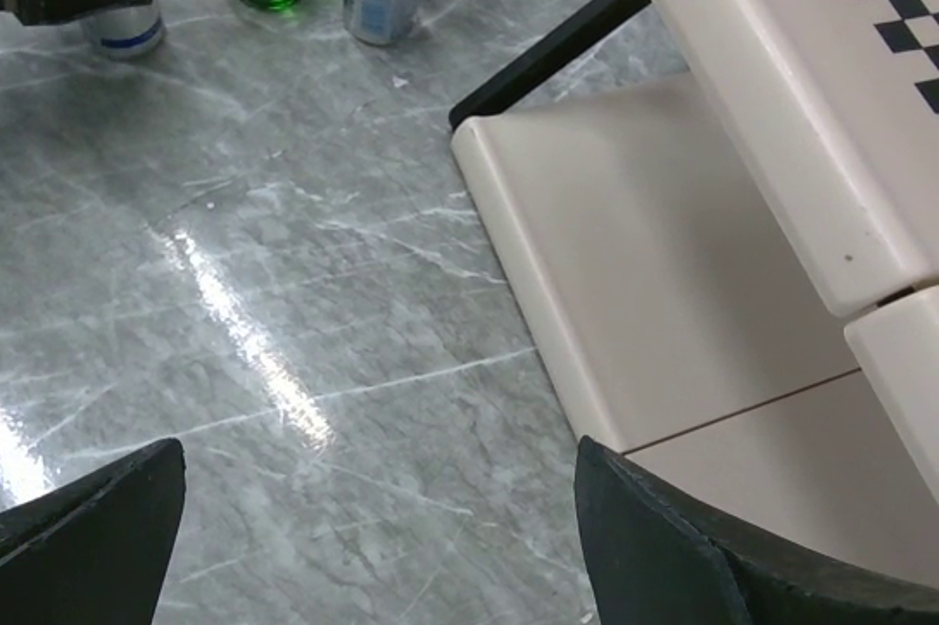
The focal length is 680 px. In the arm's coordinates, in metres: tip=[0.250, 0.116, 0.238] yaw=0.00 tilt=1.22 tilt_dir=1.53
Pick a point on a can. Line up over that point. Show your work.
Can: at (389, 18)
Going straight down, the gripper lands at: (349, 552)
Gap right in the image ≈ 0.017 m
Gap up in the image ≈ 0.346 m
Image right, in the arm's axes = (cos(yaw), sin(yaw)) = (cos(0.00), sin(0.00)) = (1.000, 0.000)
Image up, in the arm's axes = (-sin(yaw), cos(yaw)) = (0.000, 1.000)
Move = gap right × image right + gap up × image up = 0.017 × (1.000, 0.000) + 0.346 × (0.000, 1.000) = (0.017, 0.346) m
Target = tip + move = (0.250, 0.116) + (0.017, 0.346) = (0.267, 0.462) m
Length of the move = √(0.017² + 0.346²) = 0.346 m
Already lined up (within 0.02 m)? 0.346 ≥ 0.02, so no
